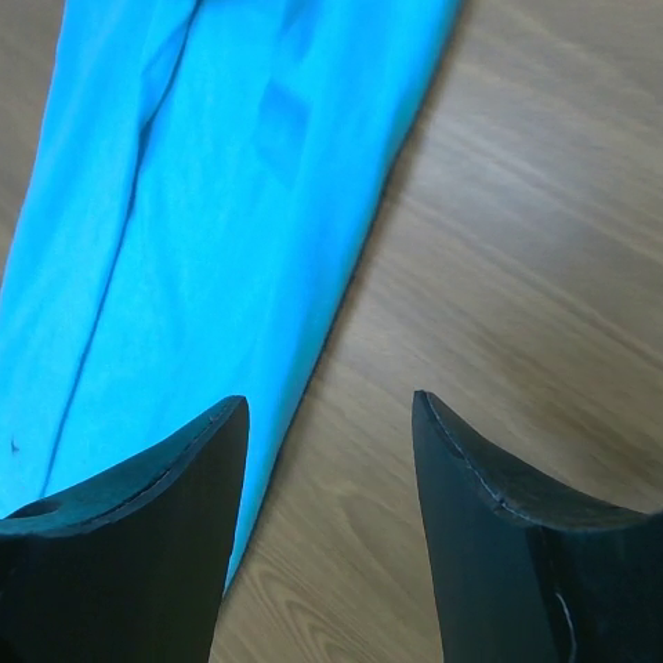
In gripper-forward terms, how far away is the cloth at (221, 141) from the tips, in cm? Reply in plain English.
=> 15.8 centimeters.
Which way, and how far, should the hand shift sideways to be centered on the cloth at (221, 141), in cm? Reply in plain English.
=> It's 5.4 centimeters to the left.
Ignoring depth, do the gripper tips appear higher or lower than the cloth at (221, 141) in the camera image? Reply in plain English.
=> In the camera image, the gripper tips appear lower than the cloth at (221, 141).
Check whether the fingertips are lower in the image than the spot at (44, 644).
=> No.
